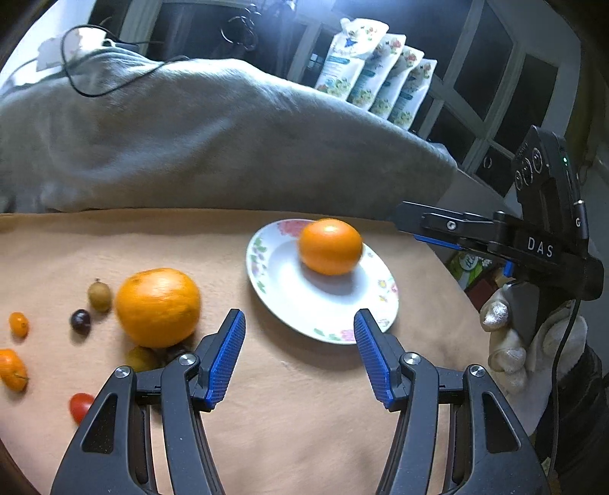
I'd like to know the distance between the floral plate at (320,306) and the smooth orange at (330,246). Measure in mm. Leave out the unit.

65

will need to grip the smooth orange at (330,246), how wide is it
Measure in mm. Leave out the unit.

74

